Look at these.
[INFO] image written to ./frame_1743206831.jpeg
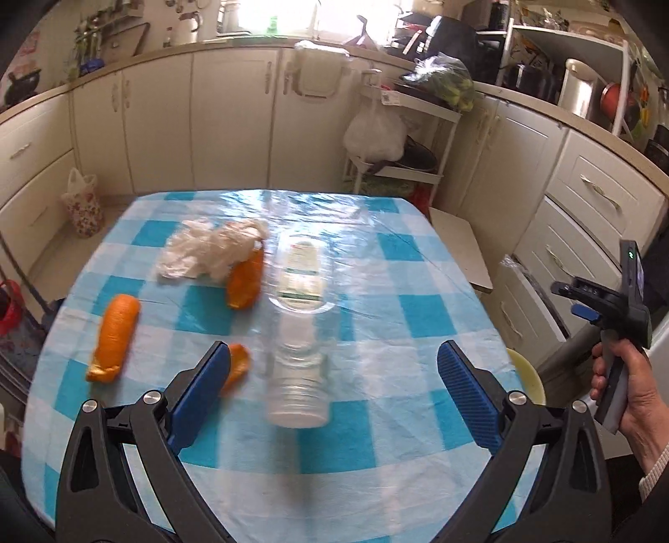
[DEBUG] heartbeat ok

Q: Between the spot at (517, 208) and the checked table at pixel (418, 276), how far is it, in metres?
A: Approximately 0.599 meters.
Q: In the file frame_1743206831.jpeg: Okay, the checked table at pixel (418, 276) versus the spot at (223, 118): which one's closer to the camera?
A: The checked table at pixel (418, 276).
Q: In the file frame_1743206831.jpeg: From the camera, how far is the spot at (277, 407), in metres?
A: Approximately 0.135 meters.
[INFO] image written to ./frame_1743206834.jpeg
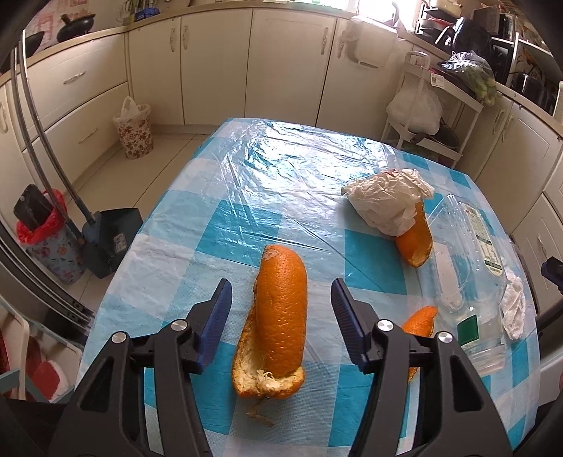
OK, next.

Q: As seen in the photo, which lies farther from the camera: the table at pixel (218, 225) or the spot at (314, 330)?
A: The table at pixel (218, 225).
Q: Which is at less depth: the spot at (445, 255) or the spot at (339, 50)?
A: The spot at (445, 255).
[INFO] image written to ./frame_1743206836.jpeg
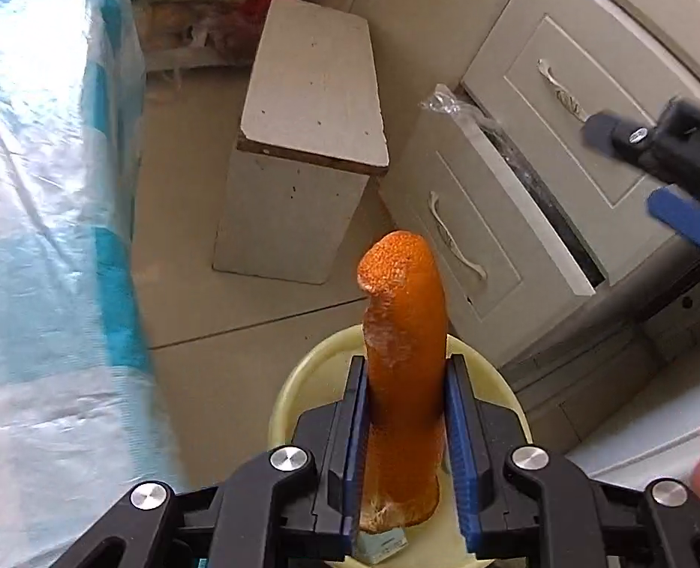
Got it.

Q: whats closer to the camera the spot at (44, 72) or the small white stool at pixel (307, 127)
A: The spot at (44, 72).
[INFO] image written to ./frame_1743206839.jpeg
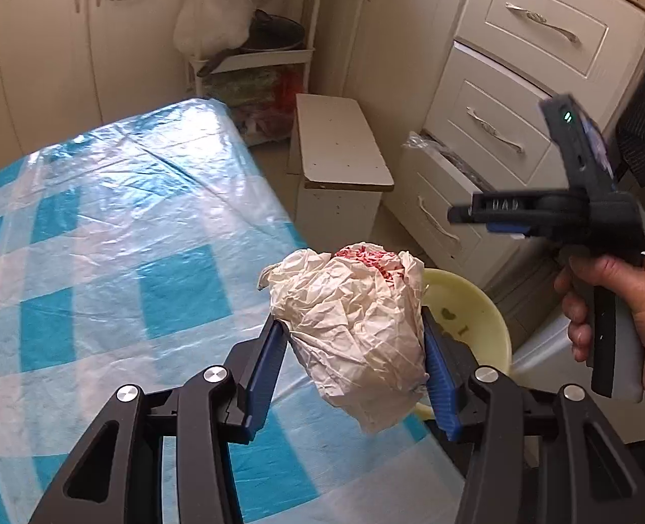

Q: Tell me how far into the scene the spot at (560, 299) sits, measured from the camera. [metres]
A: Approximately 0.768 meters.
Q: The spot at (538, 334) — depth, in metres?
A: Approximately 0.552 meters.
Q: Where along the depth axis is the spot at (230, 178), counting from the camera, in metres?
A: Approximately 0.241 meters.
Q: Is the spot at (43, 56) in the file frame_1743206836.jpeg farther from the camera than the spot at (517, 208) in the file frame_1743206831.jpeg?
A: Nope.
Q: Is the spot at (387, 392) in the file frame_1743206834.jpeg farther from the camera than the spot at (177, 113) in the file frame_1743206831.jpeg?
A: Nope.
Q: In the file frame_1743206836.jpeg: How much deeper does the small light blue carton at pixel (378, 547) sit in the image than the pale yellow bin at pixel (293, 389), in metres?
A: Approximately 0.062 meters.
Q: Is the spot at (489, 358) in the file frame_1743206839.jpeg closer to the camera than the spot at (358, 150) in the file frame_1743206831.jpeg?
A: Yep.
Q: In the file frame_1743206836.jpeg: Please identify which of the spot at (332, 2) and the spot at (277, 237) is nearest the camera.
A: The spot at (277, 237).
